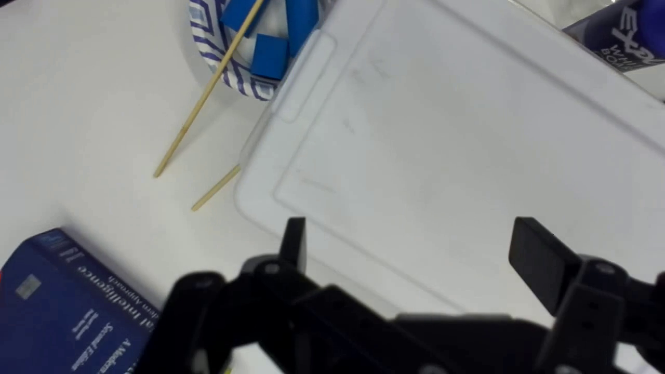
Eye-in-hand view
**Along the viewing direction, how far away is the spot at (8, 302)? I need it in cm. Format: JSON**
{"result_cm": 37}

**What distance separates the spot at (8, 302) from the spot at (552, 283)? I need it in cm. Format: JSON**
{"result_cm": 47}

**Quick one: the spot at (552, 283) or the spot at (572, 305), which is farther out from the camera? Format: JSON**
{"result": "spot at (552, 283)"}

**Looking at this photo, what's the depth of the spot at (146, 292)? I need it in cm. Format: JSON**
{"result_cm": 41}

**How far off is the spot at (602, 334) from whoever took this picture? I need it in cm. Format: JSON**
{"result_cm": 8}

**Distance from camera: which is greater, the spot at (465, 234) or the spot at (20, 31)? Format: JSON**
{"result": "spot at (20, 31)"}

**I'd like to know the distance between the spot at (572, 305) and the spot at (602, 334). I need it in cm. Format: JSON**
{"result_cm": 1}

